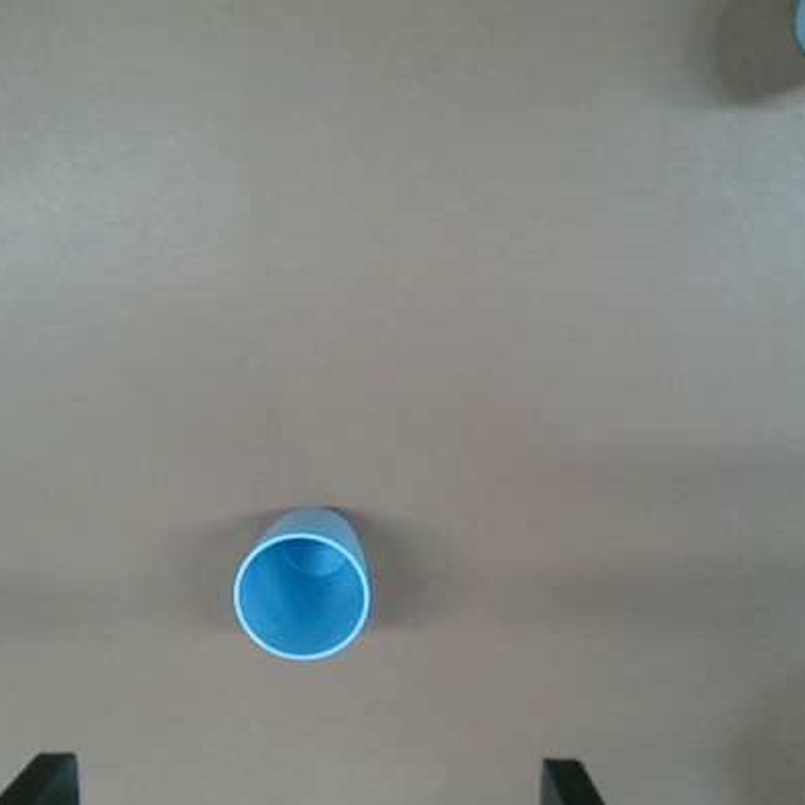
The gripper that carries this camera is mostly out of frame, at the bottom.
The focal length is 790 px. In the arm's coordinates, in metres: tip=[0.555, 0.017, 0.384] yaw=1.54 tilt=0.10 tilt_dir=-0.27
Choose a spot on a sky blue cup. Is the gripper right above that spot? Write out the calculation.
Sky blue cup: pixel (303, 598)
Spot straight below the gripper: (361, 457)
Gap right in the image ≈ -0.038 m
Gap up in the image ≈ -0.088 m
Image right, in the arm's axes = (cos(yaw), sin(yaw)) = (cos(1.54), sin(1.54)) = (0.031, 1.000)
Image up, in the arm's axes = (-sin(yaw), cos(yaw)) = (-1.000, 0.031)
Move = gap right × image right + gap up × image up = -0.038 × (0.031, 1.000) + (-0.088) × (-1.000, 0.031) = (0.087, -0.041) m
Target = tip + move = (0.555, 0.017) + (0.087, -0.041) = (0.642, -0.024) m
Distance to move = √(0.087² + (-0.041)²) = 0.096 m
Lined up (within 0.02 m)? 0.096 ≥ 0.02, so no
